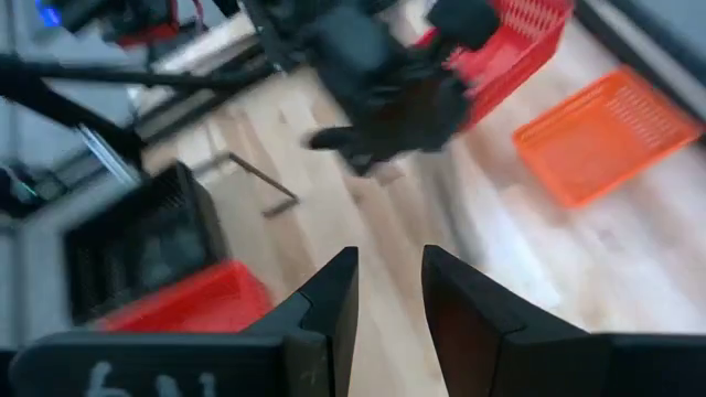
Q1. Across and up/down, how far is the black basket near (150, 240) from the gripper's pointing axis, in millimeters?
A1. 234 millimeters to the left / 121 millimeters down

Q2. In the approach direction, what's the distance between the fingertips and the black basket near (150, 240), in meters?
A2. 0.248 meters

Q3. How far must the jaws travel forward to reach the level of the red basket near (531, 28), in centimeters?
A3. 33.7 centimeters

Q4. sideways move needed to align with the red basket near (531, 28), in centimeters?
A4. 18.4 centimeters to the right

